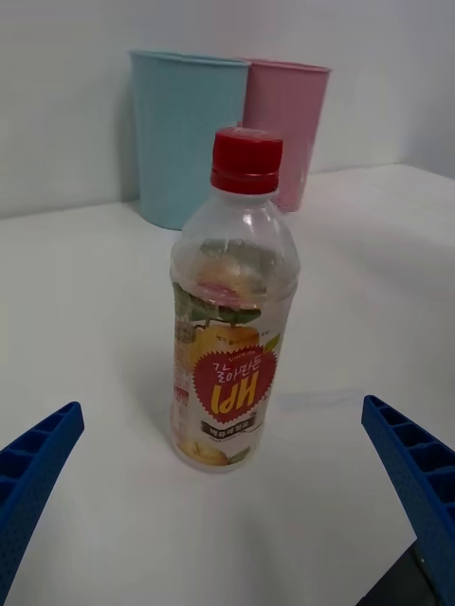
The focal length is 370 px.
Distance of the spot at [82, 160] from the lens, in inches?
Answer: around 22.8 in
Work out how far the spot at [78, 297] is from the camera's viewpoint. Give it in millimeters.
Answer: around 405 mm
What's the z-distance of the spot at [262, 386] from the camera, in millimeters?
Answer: around 219 mm
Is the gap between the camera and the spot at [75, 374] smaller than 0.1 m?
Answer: nope
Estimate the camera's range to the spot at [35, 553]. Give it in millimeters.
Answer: around 207 mm
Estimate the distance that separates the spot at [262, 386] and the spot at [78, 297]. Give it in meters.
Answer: around 0.266 m
